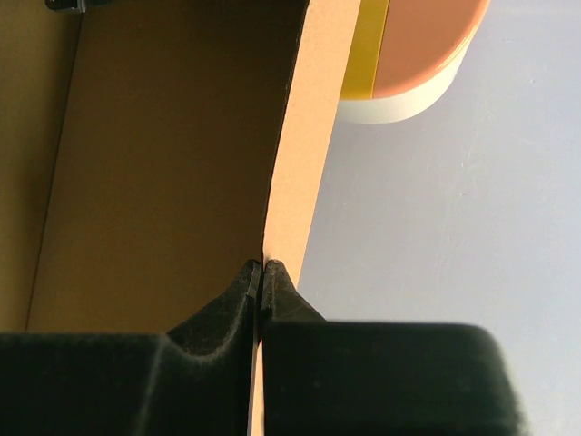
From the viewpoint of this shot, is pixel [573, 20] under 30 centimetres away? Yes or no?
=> No
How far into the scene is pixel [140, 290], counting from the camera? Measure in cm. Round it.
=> The depth is 20 centimetres.
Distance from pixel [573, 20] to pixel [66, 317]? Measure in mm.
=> Close to 615 millimetres.
